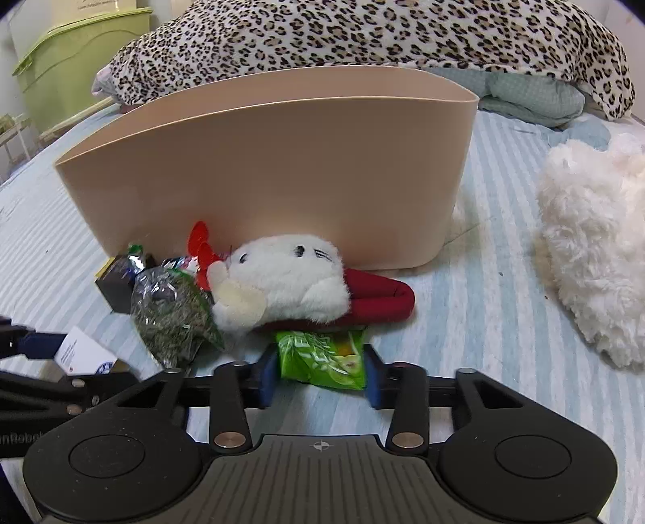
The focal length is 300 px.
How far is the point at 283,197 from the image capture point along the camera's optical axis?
15.0cm

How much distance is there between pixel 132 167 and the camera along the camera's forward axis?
0.441 feet

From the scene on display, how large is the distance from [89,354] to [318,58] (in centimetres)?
64.5

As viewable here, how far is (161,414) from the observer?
0.202ft

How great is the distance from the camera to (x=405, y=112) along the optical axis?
0.11 m

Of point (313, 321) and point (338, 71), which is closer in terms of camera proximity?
point (313, 321)

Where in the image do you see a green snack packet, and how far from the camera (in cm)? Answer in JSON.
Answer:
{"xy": [322, 356], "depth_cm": 14.4}

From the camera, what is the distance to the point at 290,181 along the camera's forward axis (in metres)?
0.14

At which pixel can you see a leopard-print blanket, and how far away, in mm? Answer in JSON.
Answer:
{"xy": [363, 36], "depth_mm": 443}

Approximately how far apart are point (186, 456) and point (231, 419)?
17 mm

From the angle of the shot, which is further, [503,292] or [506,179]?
[506,179]

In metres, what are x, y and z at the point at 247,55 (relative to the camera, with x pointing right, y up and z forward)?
(-0.170, 0.516, 0.527)

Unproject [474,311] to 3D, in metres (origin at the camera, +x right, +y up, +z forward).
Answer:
(0.095, -0.018, 0.171)

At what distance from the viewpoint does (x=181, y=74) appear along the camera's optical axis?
0.59m

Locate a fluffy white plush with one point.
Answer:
[593,250]

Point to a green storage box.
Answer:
(68, 76)

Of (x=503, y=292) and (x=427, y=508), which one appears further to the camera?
(x=503, y=292)

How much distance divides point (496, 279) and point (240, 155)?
0.18m

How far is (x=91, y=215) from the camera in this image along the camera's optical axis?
166 mm

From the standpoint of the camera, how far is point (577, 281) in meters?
0.13

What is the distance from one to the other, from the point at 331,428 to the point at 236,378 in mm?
69
